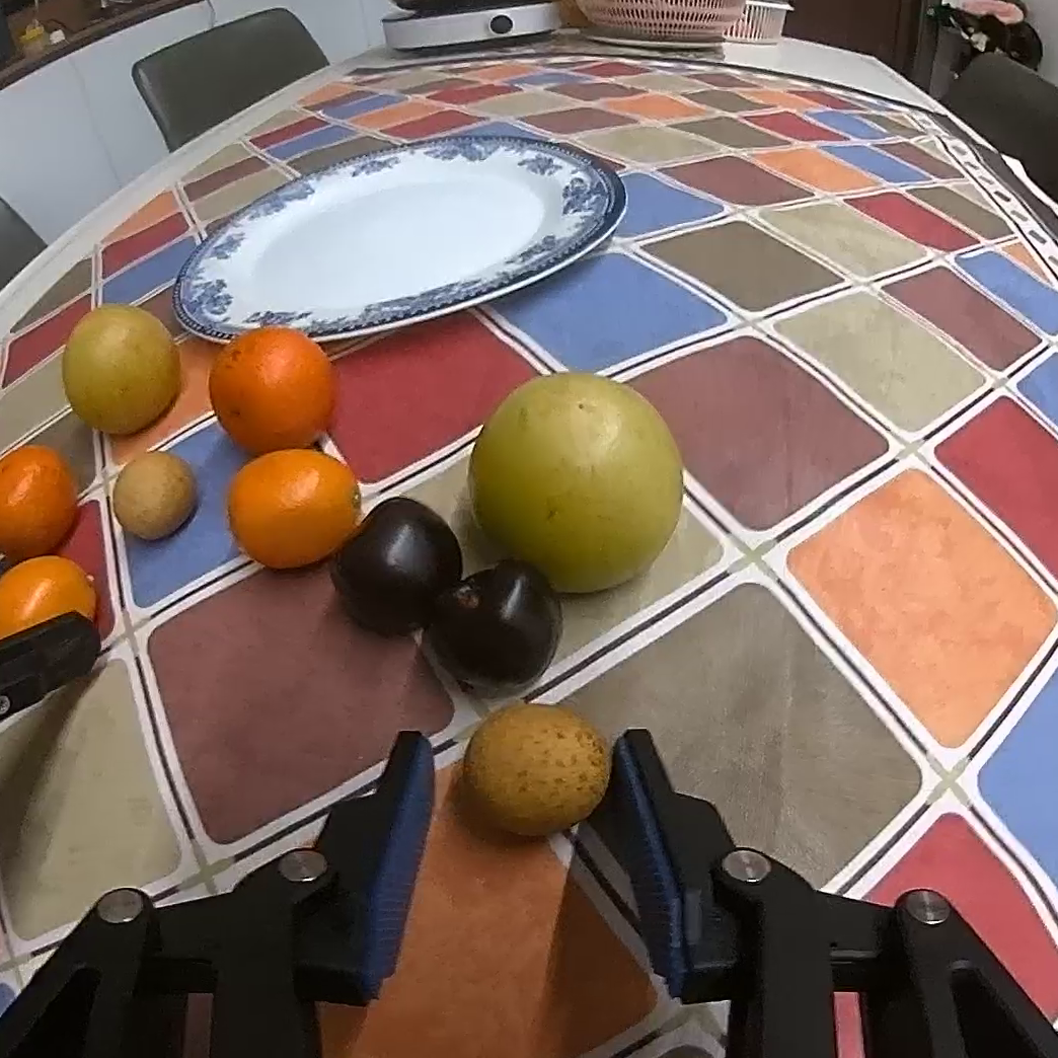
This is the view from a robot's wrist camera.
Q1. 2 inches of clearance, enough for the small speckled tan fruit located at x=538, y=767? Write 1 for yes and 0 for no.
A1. 1

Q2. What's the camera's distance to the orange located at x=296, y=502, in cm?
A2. I'd say 14.2 centimetres.

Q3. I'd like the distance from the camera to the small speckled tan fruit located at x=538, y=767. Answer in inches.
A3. The small speckled tan fruit located at x=538, y=767 sits about 4.1 inches away.

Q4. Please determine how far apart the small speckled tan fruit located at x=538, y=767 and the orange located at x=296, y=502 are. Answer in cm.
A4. The distance is about 8.5 centimetres.

